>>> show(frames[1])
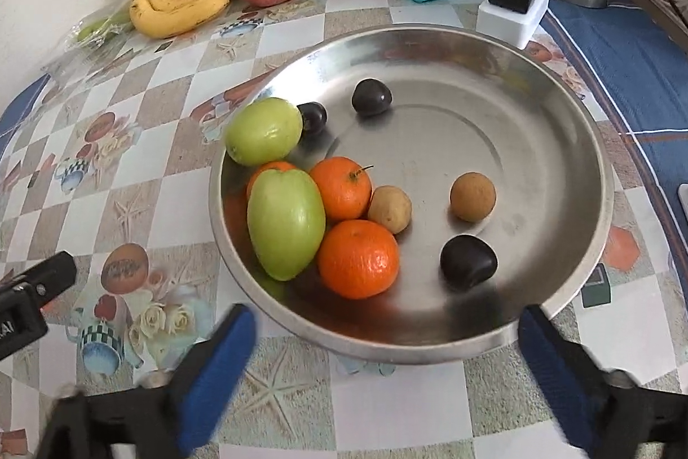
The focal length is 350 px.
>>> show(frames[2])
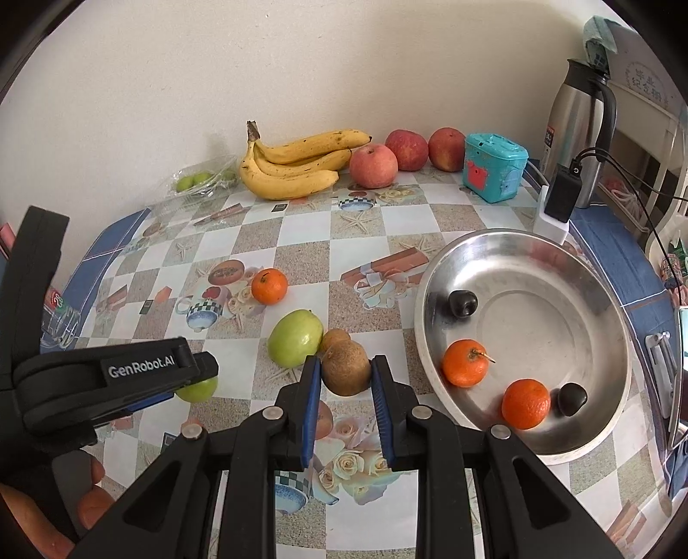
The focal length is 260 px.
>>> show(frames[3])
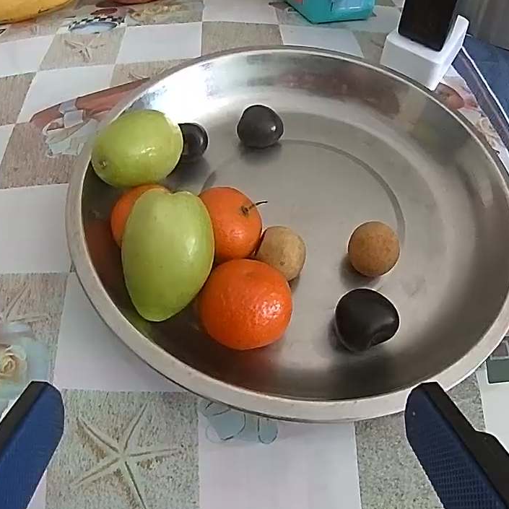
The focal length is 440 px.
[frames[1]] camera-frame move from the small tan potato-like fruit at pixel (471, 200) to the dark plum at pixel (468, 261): 0.6 cm left, 3.0 cm down and 1.8 cm back
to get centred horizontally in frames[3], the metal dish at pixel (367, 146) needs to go left.
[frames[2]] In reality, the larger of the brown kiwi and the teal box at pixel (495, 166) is the teal box.
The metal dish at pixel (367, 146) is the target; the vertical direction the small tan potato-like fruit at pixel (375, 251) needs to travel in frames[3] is up.
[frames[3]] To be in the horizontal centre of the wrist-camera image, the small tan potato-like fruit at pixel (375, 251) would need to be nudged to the left.
